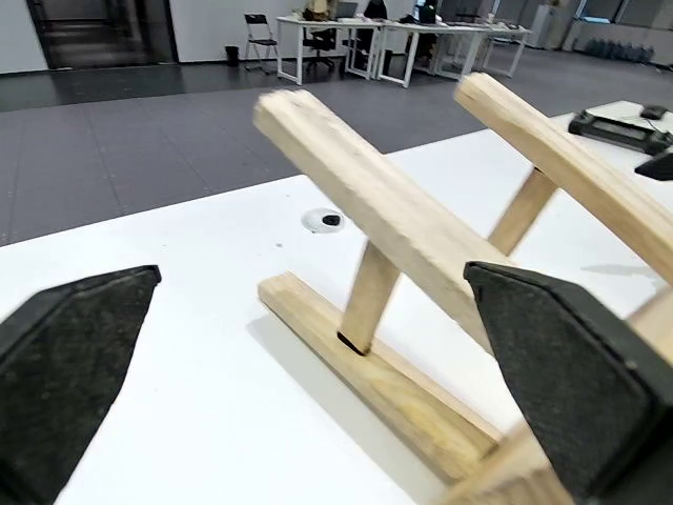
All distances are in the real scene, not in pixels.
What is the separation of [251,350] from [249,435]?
0.229 ft

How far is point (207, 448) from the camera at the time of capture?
0.694ft

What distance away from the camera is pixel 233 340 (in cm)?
28.2

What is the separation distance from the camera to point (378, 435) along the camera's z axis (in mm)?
225

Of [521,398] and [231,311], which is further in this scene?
[231,311]

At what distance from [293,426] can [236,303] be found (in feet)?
0.443

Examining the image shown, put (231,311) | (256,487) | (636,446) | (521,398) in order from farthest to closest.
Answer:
1. (231,311)
2. (256,487)
3. (521,398)
4. (636,446)

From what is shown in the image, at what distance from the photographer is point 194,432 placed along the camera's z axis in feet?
0.718

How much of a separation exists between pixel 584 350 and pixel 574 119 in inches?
41.15

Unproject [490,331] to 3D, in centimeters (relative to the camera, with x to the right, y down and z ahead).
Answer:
(4.3, 1.9, 8.4)

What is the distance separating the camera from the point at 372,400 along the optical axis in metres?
0.233

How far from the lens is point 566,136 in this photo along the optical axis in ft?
0.724

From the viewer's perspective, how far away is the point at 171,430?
0.719 feet

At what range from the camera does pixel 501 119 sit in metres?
0.223

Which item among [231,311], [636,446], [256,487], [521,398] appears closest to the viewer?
[636,446]

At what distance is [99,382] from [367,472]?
0.190 m

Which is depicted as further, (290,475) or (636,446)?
(290,475)

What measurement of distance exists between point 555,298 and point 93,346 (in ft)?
0.317

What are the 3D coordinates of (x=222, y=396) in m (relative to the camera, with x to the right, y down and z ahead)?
(-0.081, 0.102, 0.241)

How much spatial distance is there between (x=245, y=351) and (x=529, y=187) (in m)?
0.260

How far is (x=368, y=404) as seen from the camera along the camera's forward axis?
242 millimetres

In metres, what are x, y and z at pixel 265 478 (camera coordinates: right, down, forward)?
(-0.040, 0.137, 0.201)

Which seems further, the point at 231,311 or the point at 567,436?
the point at 231,311
